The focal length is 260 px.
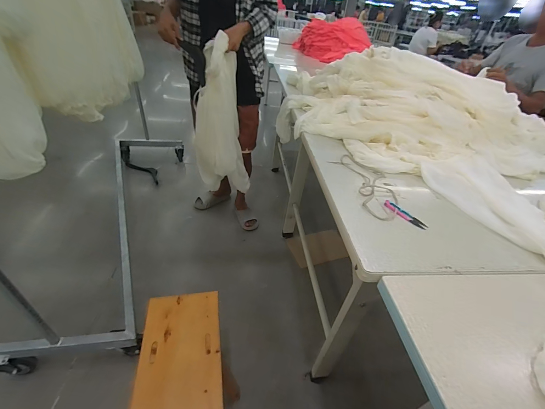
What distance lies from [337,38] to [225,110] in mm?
1323

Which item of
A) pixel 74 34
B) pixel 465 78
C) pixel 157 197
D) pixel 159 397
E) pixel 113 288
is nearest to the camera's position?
pixel 159 397

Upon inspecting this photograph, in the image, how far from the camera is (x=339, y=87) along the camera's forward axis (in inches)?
39.71

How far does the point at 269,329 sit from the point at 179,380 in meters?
0.550

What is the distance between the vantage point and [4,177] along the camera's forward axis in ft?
1.562

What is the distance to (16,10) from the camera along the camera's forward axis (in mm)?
487

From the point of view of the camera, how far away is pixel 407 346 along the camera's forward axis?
37.8cm

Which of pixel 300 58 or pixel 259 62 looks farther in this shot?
pixel 300 58

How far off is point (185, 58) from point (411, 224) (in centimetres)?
113.1

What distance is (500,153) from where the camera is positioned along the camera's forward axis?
2.781ft

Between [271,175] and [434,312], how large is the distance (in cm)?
164.7

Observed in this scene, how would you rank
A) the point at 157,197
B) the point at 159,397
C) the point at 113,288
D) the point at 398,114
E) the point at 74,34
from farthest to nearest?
1. the point at 157,197
2. the point at 113,288
3. the point at 398,114
4. the point at 74,34
5. the point at 159,397

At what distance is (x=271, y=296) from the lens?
1251 millimetres

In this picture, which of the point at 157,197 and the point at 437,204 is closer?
the point at 437,204

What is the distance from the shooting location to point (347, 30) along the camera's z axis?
1854mm

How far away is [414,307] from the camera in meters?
0.415

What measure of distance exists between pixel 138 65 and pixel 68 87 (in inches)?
16.26

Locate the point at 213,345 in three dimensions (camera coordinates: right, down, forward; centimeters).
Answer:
(-15.2, 36.1, 67.0)

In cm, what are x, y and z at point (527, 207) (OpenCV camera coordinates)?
(58.8, 0.6, 60.5)

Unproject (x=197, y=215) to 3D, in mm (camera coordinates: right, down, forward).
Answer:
(-453, 65, 1578)

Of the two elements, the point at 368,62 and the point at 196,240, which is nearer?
the point at 368,62

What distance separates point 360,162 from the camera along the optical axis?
771 millimetres

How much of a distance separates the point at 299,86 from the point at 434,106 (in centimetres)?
62.5
